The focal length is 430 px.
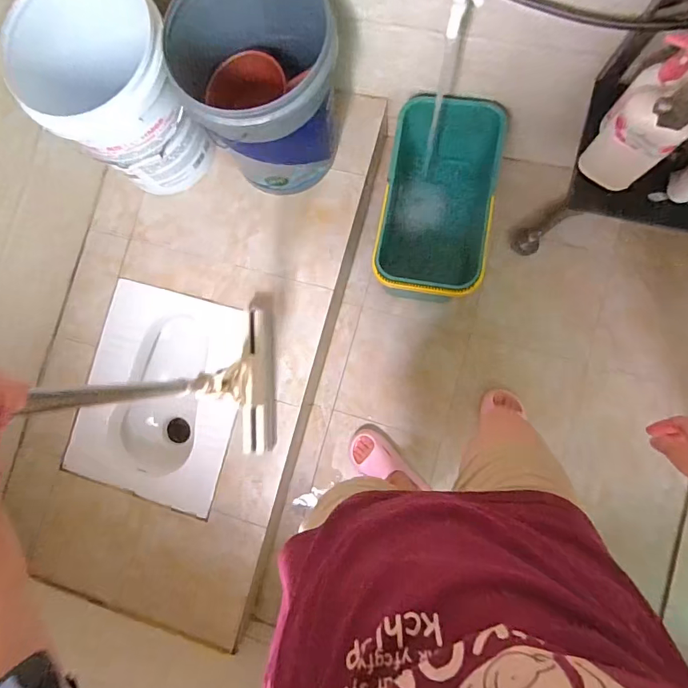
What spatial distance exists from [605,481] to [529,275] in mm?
551

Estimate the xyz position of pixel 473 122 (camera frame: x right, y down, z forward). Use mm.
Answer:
(306, -530, 1057)

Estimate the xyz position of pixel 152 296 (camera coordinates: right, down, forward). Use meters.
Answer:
(-0.500, -0.123, 1.102)

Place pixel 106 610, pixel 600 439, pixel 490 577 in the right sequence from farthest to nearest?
pixel 600 439, pixel 106 610, pixel 490 577

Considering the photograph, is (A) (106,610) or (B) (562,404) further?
(B) (562,404)

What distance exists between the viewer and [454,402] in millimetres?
1160

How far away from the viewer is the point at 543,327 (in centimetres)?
119.3

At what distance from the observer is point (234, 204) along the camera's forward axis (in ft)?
3.67

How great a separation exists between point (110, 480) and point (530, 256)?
1.21 meters

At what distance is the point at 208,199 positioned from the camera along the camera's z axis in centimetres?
111.9

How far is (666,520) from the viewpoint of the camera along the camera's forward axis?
1086mm

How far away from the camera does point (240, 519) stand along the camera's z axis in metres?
1.00

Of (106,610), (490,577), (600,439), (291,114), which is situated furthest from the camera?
(600,439)

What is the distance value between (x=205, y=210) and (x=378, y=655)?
108.1cm

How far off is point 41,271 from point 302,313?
2.110 ft

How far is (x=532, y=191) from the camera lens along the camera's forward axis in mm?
1113

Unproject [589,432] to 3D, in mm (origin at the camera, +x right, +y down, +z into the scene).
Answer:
(621, 226, 1142)

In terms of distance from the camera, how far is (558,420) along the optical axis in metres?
1.17

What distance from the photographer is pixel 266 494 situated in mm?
1010

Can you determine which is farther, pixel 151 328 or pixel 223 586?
pixel 151 328

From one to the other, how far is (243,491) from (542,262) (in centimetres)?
95.7

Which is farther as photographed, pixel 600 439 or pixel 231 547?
pixel 600 439

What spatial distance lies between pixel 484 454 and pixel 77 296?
3.356ft
